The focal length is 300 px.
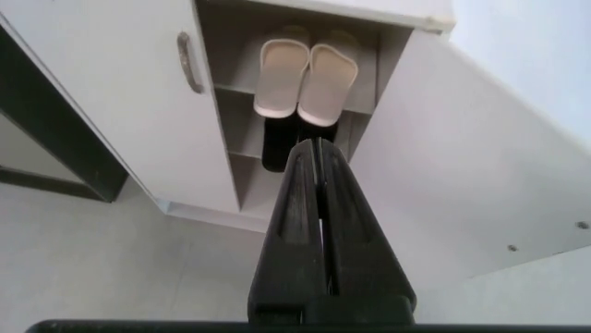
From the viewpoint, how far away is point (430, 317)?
2.774 ft

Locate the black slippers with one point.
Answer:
[273, 147]
